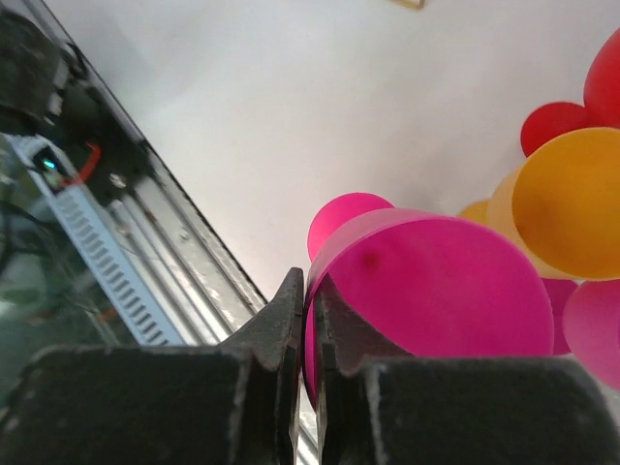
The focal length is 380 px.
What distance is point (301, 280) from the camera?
5.08 inches

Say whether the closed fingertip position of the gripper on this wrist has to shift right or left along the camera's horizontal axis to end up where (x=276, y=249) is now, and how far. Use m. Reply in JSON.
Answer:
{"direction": "left", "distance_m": 0.035}

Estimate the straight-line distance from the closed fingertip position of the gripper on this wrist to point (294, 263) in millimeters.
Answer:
229

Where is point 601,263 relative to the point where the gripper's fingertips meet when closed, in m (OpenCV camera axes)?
(0.163, 0.000, 0.060)

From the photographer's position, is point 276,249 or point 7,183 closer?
point 276,249

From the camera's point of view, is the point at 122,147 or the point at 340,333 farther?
the point at 122,147

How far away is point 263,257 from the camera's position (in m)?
0.38

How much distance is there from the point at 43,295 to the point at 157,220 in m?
0.96

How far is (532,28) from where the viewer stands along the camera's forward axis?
38.0cm

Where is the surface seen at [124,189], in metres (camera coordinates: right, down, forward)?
(-0.204, -0.046, 0.406)

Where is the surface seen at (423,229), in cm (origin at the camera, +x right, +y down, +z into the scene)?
(4.8, -0.1, 16.3)

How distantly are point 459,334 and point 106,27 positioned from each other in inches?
20.11

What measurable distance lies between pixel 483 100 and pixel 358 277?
29.2 cm

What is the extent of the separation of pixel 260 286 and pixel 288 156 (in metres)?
0.14

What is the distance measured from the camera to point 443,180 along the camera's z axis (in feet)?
1.22

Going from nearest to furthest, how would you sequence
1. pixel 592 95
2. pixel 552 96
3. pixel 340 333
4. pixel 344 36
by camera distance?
1. pixel 340 333
2. pixel 592 95
3. pixel 552 96
4. pixel 344 36

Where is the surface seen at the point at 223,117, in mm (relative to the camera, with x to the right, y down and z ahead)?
(-98, -124, 409)

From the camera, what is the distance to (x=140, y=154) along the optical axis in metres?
0.41

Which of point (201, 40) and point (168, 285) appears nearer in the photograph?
point (168, 285)

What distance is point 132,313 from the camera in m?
0.39

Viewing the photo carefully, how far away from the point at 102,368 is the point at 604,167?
0.894 feet

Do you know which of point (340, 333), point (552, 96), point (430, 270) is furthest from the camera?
point (552, 96)

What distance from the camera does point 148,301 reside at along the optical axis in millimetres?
390

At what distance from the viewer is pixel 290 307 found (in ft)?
0.33

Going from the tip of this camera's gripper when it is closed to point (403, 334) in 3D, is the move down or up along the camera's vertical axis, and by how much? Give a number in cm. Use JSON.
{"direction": "down", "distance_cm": 2.9}

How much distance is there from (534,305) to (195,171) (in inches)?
13.83

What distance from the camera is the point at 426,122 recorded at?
38.0 cm
